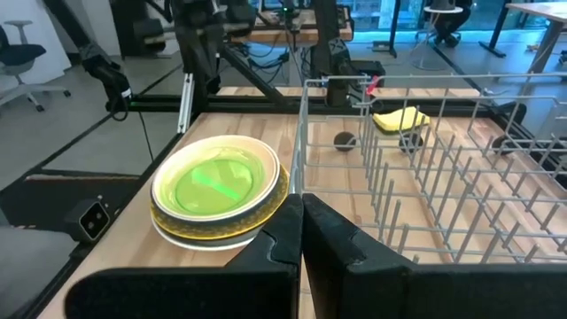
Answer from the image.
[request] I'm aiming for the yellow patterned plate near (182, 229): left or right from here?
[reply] Left.
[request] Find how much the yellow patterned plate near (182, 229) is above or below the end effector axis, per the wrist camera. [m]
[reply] 0.165 meters down.
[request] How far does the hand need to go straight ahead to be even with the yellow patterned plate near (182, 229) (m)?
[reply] Approx. 0.225 meters.
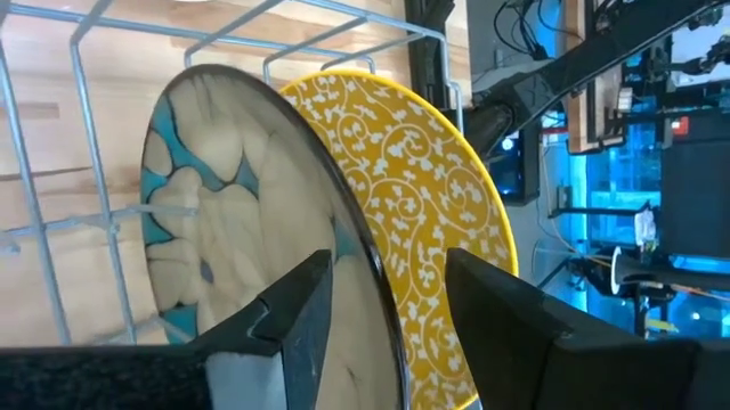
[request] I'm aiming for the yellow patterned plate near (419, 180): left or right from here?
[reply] Right.
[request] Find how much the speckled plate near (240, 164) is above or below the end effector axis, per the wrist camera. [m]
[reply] 0.012 meters up.
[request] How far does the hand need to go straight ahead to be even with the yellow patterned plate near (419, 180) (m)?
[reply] Approx. 0.090 meters.
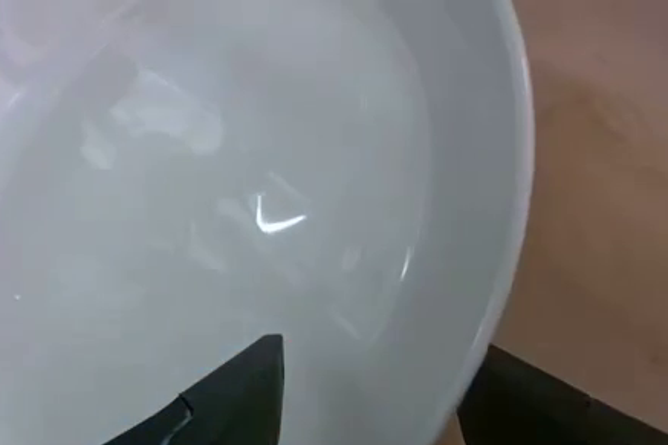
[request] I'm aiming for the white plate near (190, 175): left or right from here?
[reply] Left.
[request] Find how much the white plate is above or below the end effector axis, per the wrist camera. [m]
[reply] 0.029 meters up.
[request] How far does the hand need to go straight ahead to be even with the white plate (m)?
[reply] Approx. 0.059 meters.
